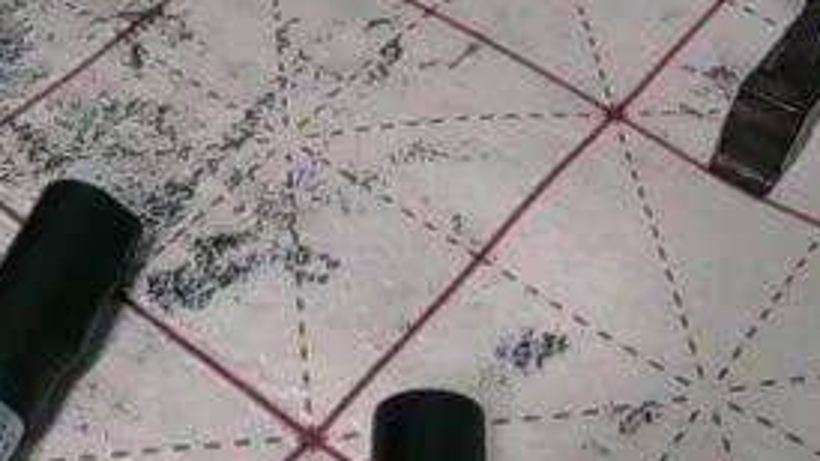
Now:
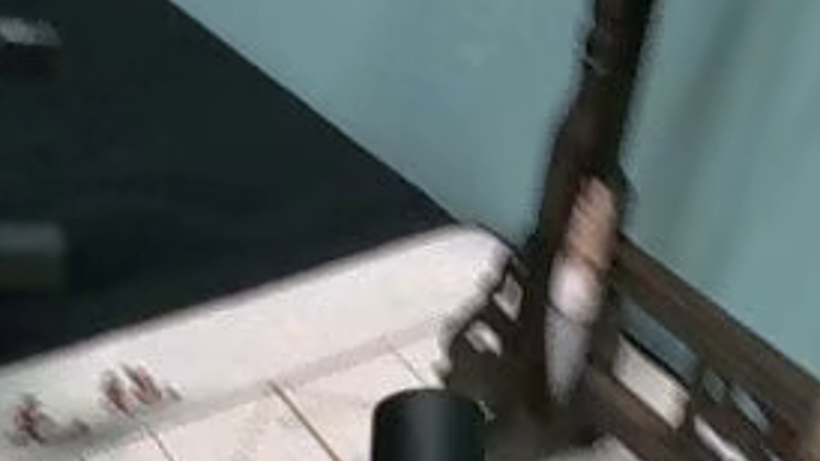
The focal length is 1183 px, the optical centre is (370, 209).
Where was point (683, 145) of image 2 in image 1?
out of view
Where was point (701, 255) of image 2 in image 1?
out of view
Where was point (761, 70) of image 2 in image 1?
out of view
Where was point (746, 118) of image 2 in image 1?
out of view
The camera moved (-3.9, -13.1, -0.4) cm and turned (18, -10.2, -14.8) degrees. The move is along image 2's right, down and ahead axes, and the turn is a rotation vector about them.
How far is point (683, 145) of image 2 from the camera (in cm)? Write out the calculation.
In image 1: out of view, so can't triangulate
Estimated depth ≈ 43.9 cm
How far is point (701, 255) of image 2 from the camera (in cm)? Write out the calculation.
In image 1: out of view, so can't triangulate
Estimated depth ≈ 44.6 cm
